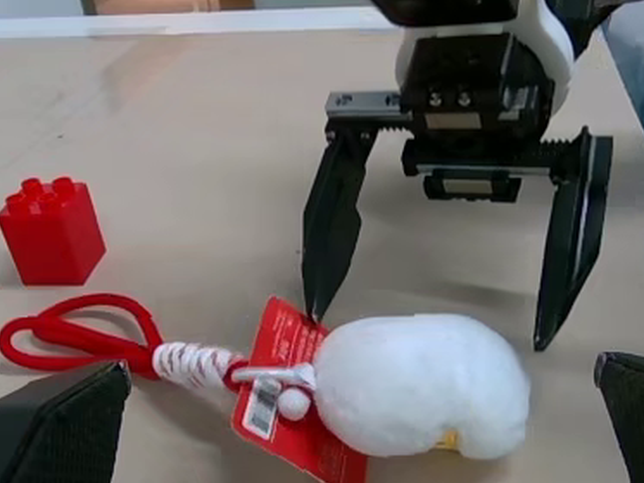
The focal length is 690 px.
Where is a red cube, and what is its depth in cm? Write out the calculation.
Pixel: (49, 228)
Opposite edges: (34, 178), (67, 286)
Apparent size = √((67 - 34)² + (286 - 178)²) = 113 px
True size ≈ 4.9 cm
Distance = focal length · true size / apparent size = 690 · 4.9 / 113 = 29.9 cm
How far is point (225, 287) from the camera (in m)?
0.306
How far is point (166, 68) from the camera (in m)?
0.579
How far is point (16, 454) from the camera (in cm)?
6.9
